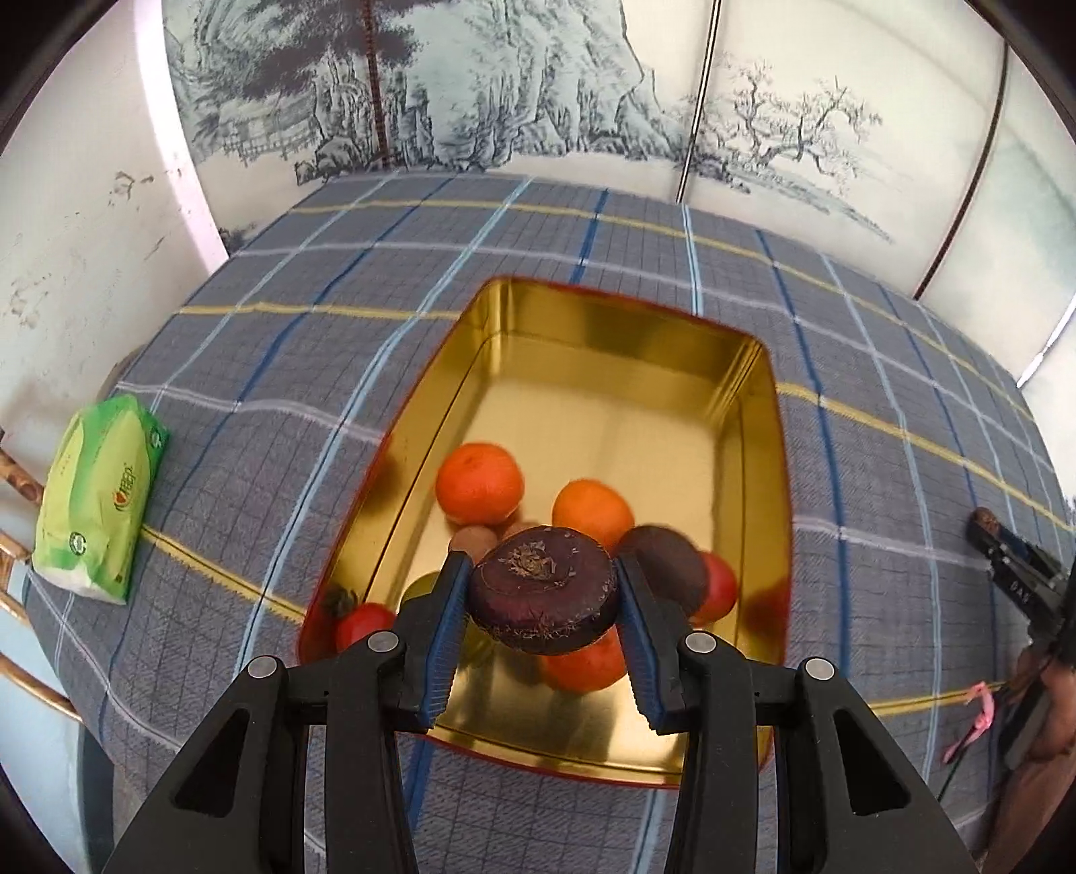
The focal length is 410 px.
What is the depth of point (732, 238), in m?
0.40
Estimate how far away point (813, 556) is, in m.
0.19
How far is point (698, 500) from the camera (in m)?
0.21
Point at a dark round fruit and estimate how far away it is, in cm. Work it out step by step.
Pixel: (543, 593)
Edge pixels: (468, 590), (618, 590)
Size in the image = 618 − 468 = 150 px
Real size ≈ 3.9 cm
Depth = focal length × real size ÷ size in the image = 410 × 3.9 ÷ 150 = 10.7 cm
